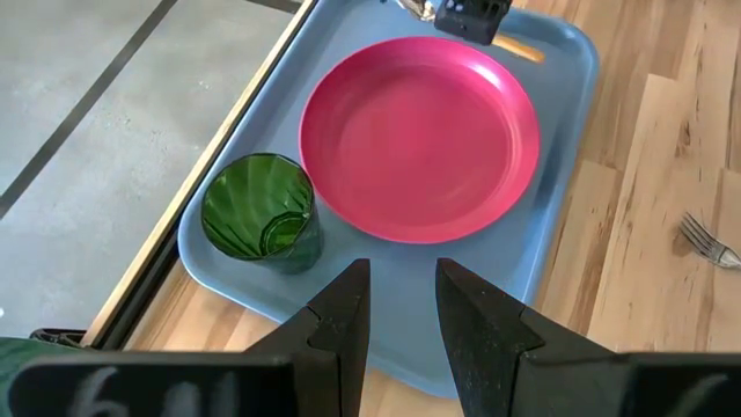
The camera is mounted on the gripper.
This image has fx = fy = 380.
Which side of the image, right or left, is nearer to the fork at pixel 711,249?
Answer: right
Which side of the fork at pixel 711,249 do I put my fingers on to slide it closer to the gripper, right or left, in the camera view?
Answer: right
